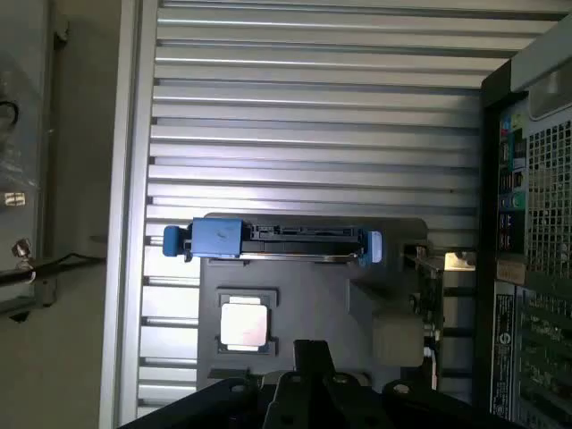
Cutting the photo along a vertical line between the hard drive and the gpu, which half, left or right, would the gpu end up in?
right

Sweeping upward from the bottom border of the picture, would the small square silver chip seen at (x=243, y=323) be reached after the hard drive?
no

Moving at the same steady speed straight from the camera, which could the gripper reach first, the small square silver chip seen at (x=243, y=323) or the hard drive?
the hard drive

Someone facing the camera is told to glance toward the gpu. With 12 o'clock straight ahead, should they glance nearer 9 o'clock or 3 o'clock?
9 o'clock

